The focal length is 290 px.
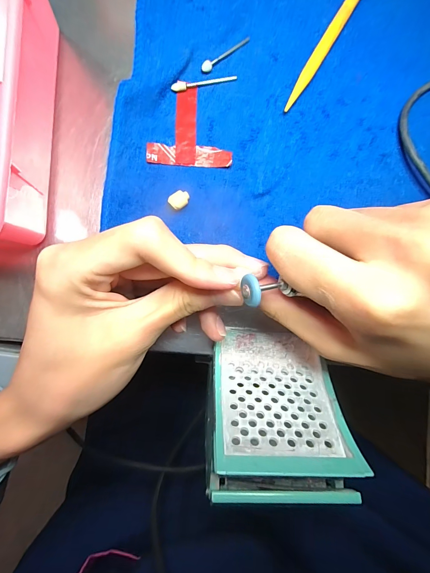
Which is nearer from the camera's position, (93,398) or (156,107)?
(93,398)

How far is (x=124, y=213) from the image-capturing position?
0.668ft

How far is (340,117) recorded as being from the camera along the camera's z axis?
0.701ft

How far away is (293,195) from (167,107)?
10.8 centimetres

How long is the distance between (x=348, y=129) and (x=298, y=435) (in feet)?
0.684

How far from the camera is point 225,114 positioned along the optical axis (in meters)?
0.209

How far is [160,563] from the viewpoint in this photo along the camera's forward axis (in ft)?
0.694

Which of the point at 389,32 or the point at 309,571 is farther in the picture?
the point at 389,32

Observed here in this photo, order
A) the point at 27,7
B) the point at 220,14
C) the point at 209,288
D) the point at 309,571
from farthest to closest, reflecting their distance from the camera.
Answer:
the point at 220,14
the point at 309,571
the point at 27,7
the point at 209,288

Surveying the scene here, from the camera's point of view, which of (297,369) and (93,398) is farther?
(297,369)

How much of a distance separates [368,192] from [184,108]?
14.4 cm

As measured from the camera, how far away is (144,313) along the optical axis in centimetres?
14.3

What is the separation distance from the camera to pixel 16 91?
0.476 feet

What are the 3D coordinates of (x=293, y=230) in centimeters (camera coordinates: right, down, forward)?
(3.4, -2.4, 12.7)

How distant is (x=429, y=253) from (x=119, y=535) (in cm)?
36.2

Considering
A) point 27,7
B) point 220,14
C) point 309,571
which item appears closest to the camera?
point 27,7

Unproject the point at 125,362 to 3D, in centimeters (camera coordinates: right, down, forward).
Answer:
(-4.4, 3.8, 14.6)

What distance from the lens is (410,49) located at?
0.221 metres

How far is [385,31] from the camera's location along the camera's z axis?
0.714 feet

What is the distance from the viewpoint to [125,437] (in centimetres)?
37.0

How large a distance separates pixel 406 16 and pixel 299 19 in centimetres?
8.1

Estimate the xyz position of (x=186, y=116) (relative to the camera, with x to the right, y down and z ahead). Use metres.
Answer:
(-0.020, -0.119, 0.206)

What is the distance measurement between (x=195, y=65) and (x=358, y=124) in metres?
0.124
